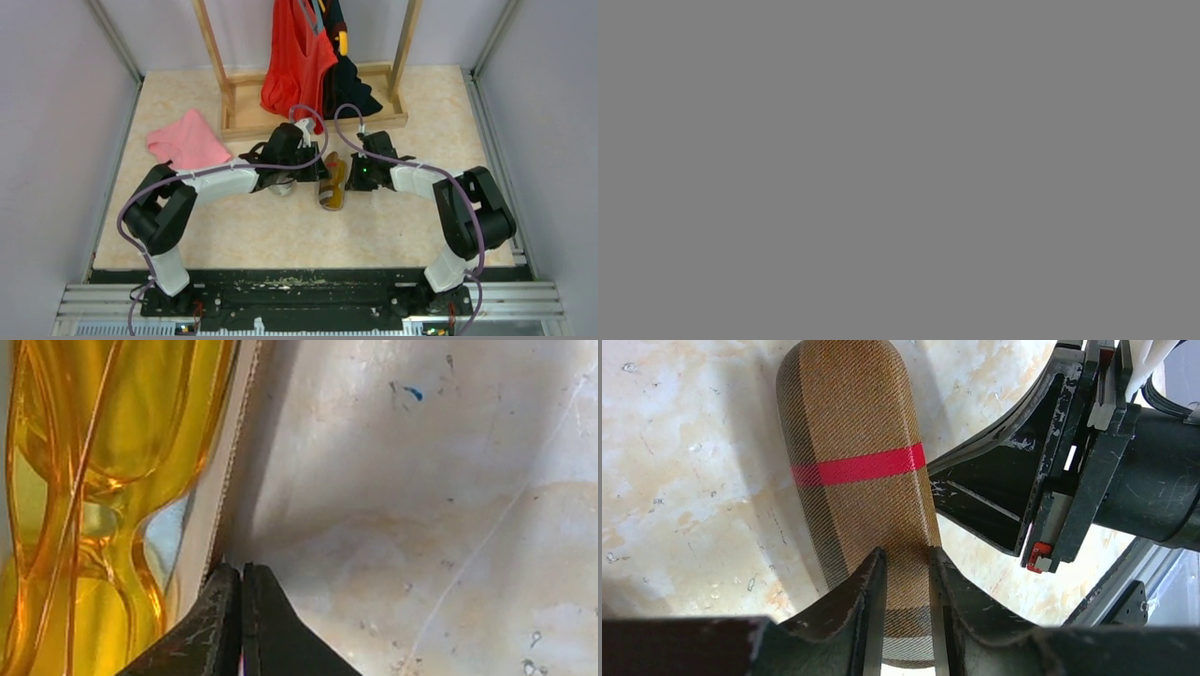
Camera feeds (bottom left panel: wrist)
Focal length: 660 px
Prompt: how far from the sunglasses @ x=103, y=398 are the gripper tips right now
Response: 5.0 cm

